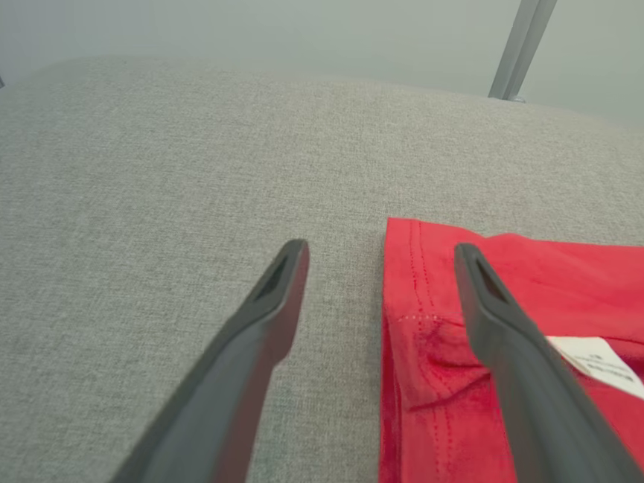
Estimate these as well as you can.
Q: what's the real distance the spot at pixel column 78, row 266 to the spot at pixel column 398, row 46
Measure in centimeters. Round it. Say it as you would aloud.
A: Sixty centimetres
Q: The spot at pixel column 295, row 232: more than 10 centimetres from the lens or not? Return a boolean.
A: True
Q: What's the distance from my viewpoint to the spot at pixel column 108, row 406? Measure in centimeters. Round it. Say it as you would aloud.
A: Fifteen centimetres
